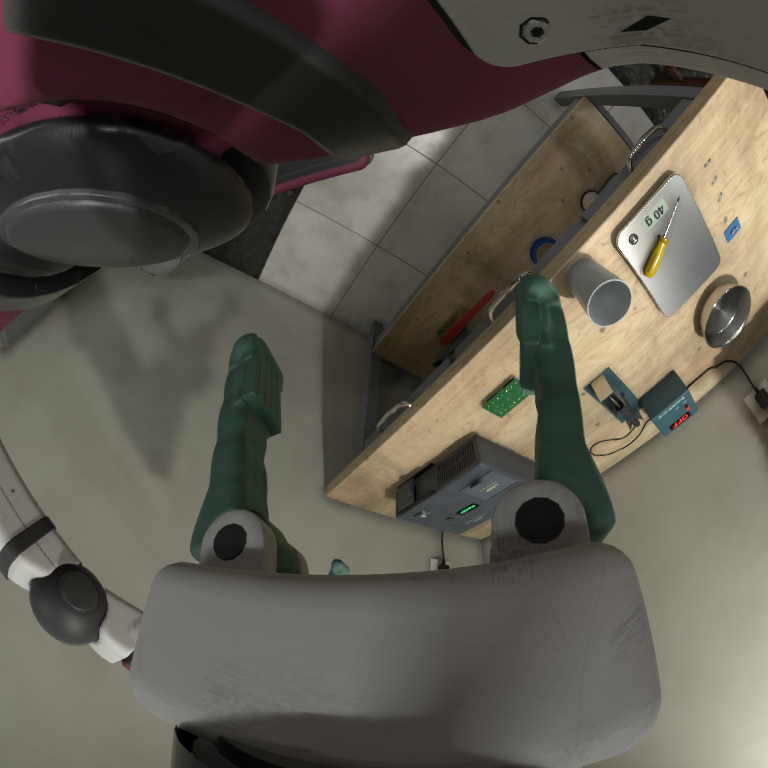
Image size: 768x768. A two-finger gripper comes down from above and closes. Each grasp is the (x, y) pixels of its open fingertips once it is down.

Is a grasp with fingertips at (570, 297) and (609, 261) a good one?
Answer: Yes

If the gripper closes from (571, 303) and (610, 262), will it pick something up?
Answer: Yes

